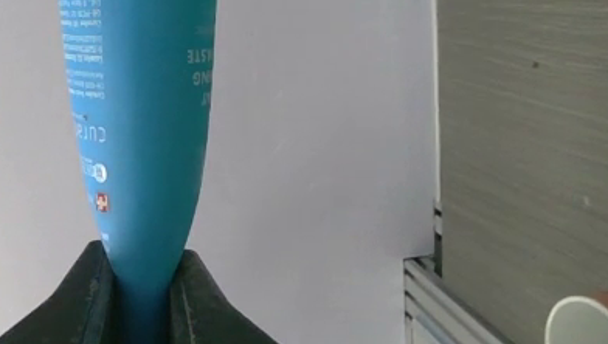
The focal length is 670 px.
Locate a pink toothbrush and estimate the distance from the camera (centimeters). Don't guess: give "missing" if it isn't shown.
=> missing
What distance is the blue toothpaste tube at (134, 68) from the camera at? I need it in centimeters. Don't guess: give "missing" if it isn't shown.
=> 10.5
